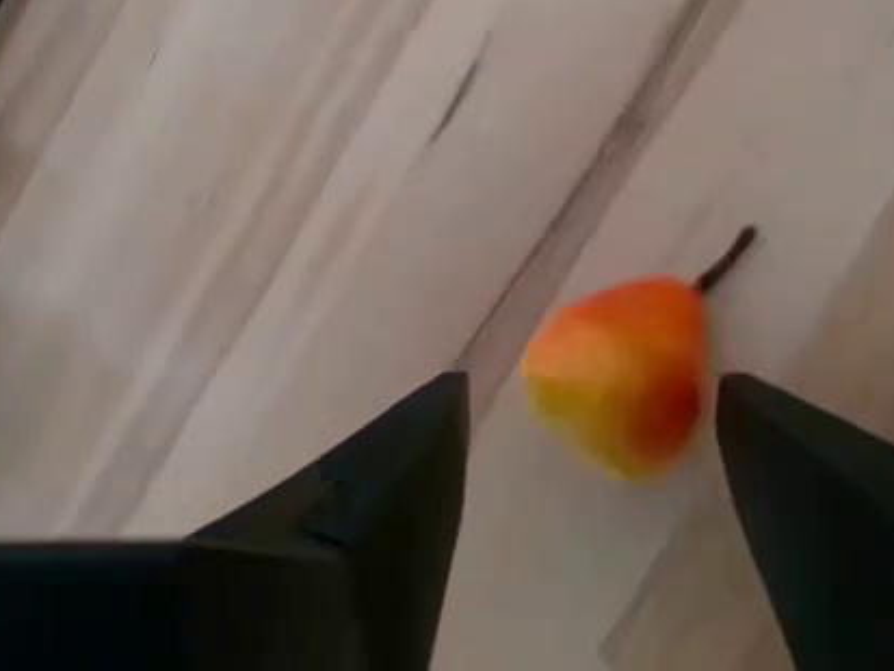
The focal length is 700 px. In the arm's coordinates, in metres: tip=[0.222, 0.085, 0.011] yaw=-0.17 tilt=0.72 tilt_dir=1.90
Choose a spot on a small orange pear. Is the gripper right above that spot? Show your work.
Small orange pear: pixel (620, 369)
Going straight down, the gripper lands at: (604, 411)
Offset right in the image ≈ 0.003 m
Offset up in the image ≈ 0.007 m
Image right, in the arm's axes = (cos(yaw), sin(yaw)) = (cos(-0.17), sin(-0.17)) = (0.986, -0.169)
Image up, in the arm's axes = (-sin(yaw), cos(yaw)) = (0.169, 0.986)
Move = offset right × image right + offset up × image up = 0.003 × (0.986, -0.169) + 0.007 × (0.169, 0.986) = (0.004, 0.006) m
Goal = tip + move = (0.222, 0.085) + (0.004, 0.006) = (0.226, 0.091) m
Length of the move = √(0.004² + 0.006²) = 0.007 m
Lined up (within 0.02 m)? 0.007 < 0.02, so yes
